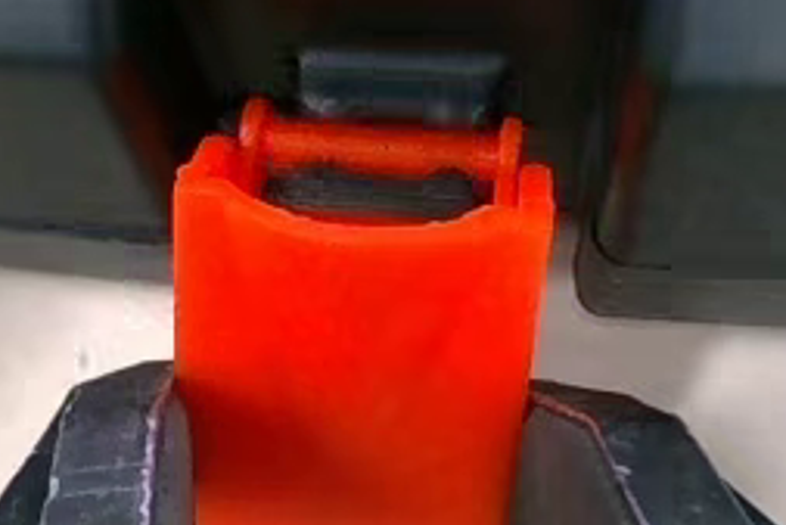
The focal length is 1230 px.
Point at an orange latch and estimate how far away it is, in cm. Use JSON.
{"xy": [352, 349], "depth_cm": 9.1}
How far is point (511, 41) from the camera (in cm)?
9.3
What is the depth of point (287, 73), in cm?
10.0
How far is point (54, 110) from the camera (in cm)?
9.4
